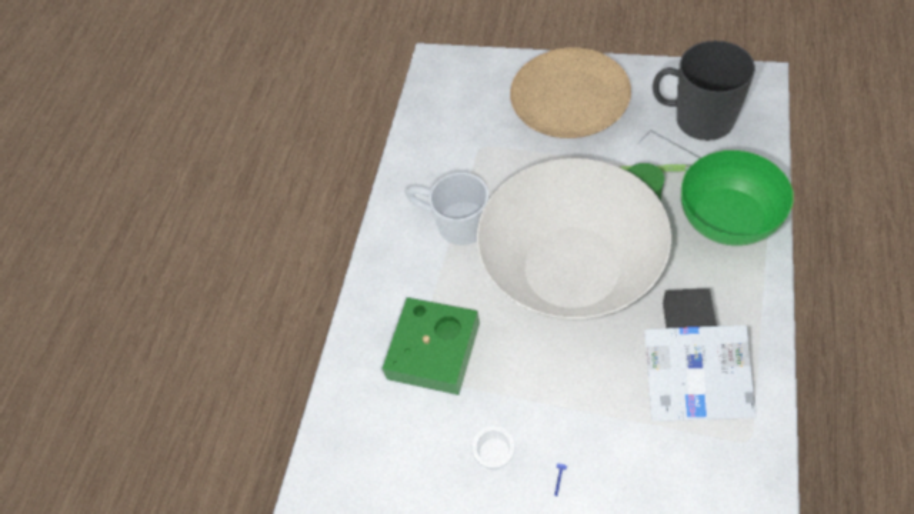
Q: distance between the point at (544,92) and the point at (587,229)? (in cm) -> about 24 cm
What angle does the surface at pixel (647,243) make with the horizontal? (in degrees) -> about 54°
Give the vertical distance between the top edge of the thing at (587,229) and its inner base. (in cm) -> about 7 cm
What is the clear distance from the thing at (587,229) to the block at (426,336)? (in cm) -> about 4 cm
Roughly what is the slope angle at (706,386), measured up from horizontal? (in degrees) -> about 21°
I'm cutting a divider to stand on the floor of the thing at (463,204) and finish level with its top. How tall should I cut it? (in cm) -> about 6 cm
